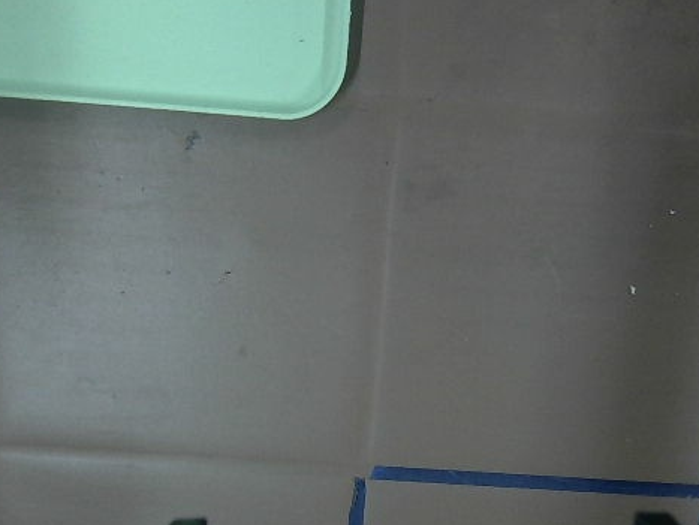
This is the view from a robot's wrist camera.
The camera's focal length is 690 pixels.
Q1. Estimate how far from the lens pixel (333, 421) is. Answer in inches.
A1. about 17.8 inches

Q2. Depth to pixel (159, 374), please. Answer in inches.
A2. about 17.6 inches

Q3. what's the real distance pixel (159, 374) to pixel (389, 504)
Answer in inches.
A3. about 6.9 inches

